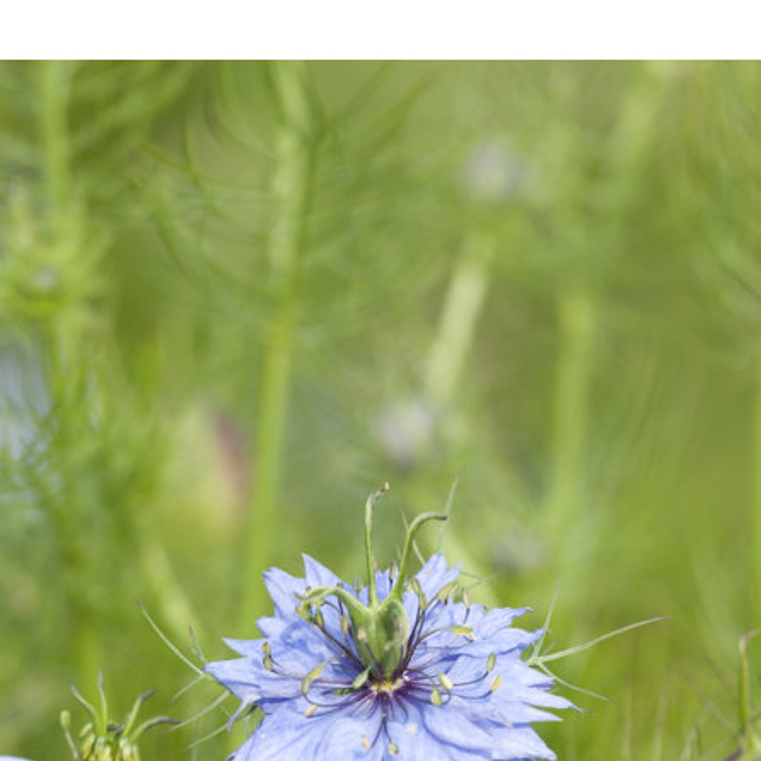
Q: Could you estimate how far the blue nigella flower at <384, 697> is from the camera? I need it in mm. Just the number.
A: 319
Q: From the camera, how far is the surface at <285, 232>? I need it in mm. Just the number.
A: 458
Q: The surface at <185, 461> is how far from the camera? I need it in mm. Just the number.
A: 459
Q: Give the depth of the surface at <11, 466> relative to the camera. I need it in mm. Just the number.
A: 441
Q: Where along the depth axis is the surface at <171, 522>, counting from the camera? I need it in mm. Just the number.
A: 463
